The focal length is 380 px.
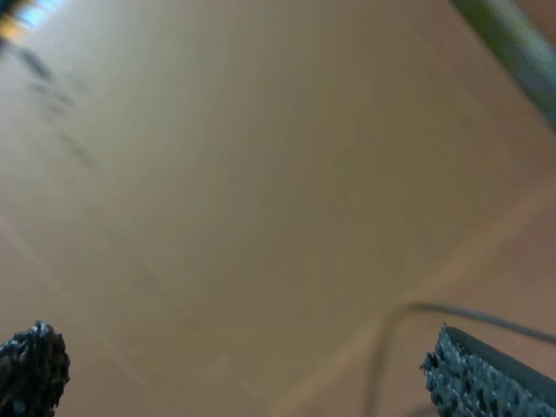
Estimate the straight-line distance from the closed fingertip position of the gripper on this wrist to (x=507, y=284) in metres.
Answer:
0.484

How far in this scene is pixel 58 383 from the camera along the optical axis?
3.45 inches

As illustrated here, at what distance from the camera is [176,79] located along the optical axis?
62.1 cm

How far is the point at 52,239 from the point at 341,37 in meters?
0.598

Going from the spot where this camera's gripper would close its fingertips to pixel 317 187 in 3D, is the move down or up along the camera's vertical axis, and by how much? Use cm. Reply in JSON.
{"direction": "up", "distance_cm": 7.0}

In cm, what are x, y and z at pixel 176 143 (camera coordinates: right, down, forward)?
(-17.2, -11.1, 62.6)

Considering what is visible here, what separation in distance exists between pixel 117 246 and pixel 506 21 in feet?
2.431

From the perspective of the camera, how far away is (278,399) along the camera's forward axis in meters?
0.641

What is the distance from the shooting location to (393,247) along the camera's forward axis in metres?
0.635

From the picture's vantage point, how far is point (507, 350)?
397 millimetres

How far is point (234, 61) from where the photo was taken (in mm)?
619

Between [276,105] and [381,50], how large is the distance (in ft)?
0.632

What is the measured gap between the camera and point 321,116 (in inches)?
24.57

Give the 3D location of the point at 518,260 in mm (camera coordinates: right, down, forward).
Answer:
(309, 66, 503)

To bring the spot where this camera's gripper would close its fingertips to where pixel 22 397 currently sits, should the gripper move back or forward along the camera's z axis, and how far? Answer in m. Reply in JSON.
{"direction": "back", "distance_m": 0.020}

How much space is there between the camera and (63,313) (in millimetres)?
636

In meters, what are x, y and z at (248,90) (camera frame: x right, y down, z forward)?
(-0.050, -0.195, 0.621)

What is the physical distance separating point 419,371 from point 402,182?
294 mm

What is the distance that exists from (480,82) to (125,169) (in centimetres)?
60.3

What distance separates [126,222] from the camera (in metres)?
0.631

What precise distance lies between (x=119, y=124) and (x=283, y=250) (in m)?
0.351

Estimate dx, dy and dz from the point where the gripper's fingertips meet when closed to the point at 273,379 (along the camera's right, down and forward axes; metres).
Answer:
(-0.001, 0.258, 0.549)
